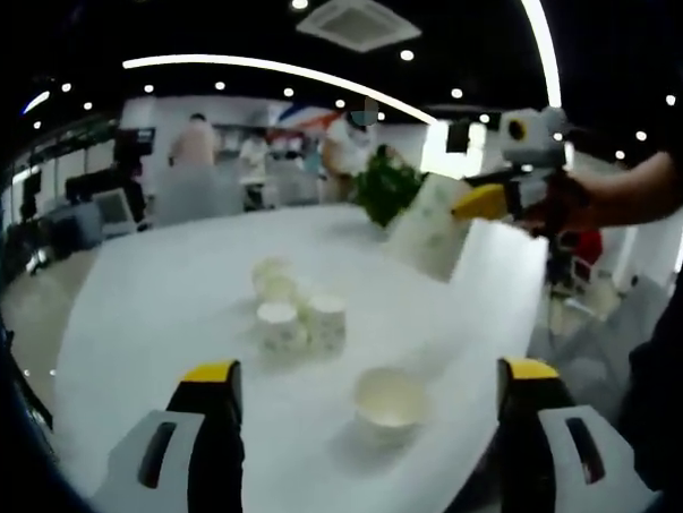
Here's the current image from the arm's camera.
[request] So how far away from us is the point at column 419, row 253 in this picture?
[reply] 188 mm.
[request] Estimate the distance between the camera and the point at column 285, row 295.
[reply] 342 mm.
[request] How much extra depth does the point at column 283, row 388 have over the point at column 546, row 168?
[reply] 99 mm.
